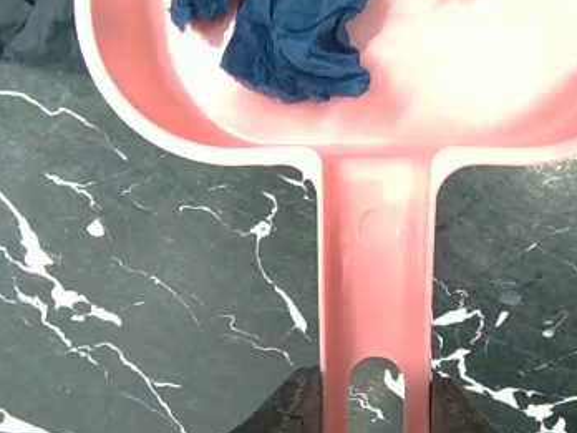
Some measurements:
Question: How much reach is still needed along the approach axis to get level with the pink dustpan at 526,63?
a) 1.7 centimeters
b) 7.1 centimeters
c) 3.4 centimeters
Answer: b)

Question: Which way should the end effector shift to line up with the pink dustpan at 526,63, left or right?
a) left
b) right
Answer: b)

